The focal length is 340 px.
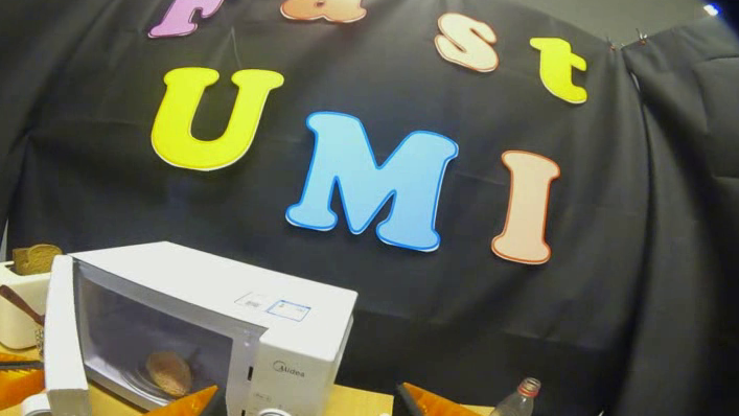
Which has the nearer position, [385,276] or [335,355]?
[335,355]

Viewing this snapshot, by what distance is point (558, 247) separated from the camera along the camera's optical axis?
716 millimetres

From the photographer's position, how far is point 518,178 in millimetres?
747

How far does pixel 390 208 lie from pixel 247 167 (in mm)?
344

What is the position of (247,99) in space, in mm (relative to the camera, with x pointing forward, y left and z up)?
(750, 286, 313)

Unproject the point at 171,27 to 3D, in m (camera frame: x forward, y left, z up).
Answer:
(0.775, 0.565, 0.677)

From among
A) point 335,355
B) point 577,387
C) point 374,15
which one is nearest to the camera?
point 335,355

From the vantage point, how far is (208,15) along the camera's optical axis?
2.590ft

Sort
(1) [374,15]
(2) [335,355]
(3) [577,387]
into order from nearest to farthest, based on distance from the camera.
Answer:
(2) [335,355] < (3) [577,387] < (1) [374,15]

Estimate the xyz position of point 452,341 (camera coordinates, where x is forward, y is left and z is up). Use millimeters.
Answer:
(693, -200, -334)

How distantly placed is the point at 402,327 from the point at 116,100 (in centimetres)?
103.8

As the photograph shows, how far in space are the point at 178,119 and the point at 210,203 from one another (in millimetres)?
277

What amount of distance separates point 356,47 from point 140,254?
739 millimetres

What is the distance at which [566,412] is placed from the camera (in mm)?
631

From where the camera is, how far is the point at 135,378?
0.351 metres

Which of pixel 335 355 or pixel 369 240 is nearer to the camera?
pixel 335 355

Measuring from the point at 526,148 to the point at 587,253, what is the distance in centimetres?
32.5

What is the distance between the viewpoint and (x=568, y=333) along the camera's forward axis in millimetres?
675

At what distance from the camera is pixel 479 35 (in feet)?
2.672

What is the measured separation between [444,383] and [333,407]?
0.320 m

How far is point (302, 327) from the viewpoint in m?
0.333

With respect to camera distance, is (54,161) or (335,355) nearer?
(335,355)

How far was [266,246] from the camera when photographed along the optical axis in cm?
71.6
